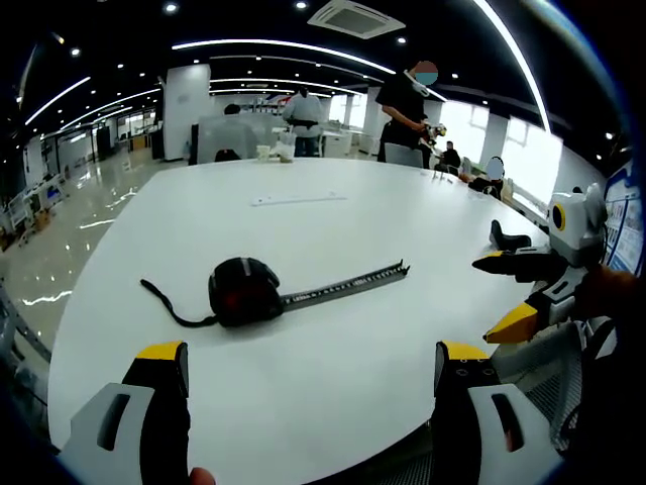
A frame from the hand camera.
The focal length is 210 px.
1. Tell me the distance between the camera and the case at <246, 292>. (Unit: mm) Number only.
225
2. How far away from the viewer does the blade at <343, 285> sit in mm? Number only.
334
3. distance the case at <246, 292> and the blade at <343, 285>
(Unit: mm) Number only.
163
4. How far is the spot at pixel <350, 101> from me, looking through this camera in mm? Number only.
5639
